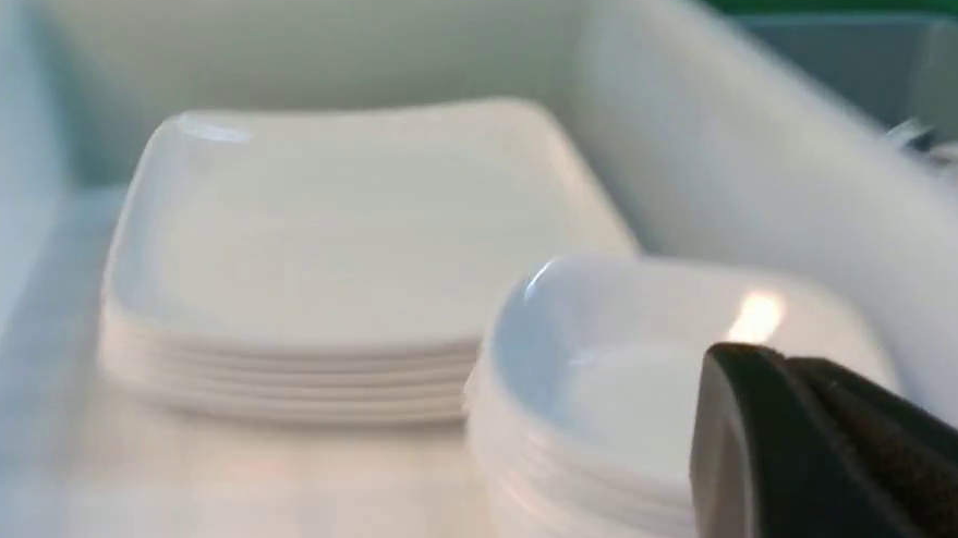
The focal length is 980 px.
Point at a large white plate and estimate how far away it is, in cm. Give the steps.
Location: (331, 232)
Edge pixels: (114, 240), (619, 219)
Span in pixels = √((619 - 114)² + (240 - 219)²) = 505 px
Actual span ≈ 23.3 cm
Depth = focal length · actual span / span in pixels = 980 · 23.3 / 505 = 45.2 cm
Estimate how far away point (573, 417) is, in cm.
31.8
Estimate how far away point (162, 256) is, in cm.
46.6
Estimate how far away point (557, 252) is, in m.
0.457
